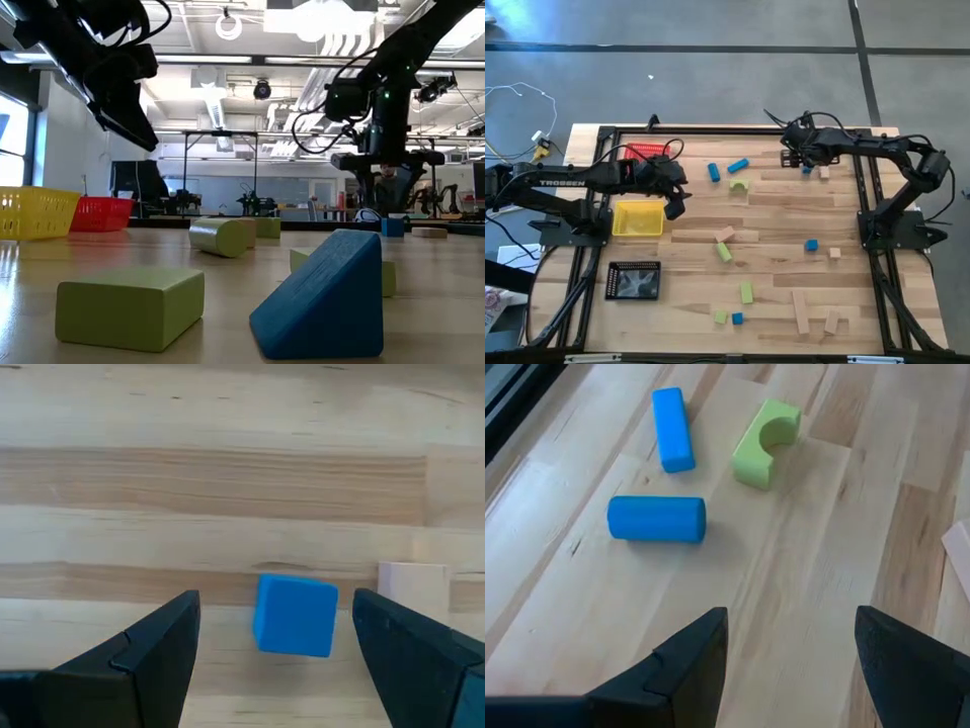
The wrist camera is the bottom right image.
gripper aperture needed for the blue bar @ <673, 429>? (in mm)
27

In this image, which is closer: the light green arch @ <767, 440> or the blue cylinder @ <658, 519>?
blue cylinder

